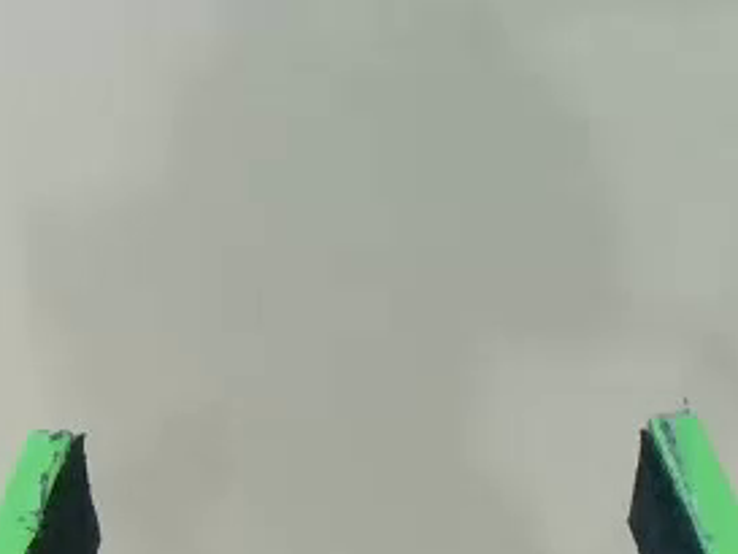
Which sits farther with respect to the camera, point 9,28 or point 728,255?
point 9,28

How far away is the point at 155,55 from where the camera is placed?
0.864 feet

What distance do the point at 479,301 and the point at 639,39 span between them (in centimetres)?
8.2

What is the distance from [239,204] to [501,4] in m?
0.09

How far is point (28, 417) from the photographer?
0.27 meters

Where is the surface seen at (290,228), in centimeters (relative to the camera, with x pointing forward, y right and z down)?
(25.9, -2.1, -1.3)

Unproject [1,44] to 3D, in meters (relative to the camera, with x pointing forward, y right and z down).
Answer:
(0.268, -0.108, -0.066)

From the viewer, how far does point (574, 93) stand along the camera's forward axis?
25.2cm

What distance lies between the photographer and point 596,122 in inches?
9.88

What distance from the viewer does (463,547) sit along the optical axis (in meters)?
0.25

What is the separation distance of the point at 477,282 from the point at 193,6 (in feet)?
0.36

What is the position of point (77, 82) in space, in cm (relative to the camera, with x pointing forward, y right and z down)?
(26.5, -8.3, -5.4)

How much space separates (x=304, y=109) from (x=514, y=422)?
3.92 inches

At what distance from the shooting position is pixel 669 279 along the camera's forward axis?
0.25 meters

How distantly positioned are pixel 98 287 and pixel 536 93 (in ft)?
0.43

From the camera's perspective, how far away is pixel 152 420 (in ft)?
0.86

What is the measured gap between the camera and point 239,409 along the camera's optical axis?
259 millimetres

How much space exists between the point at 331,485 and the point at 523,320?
66 millimetres

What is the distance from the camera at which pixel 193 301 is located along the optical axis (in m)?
0.26
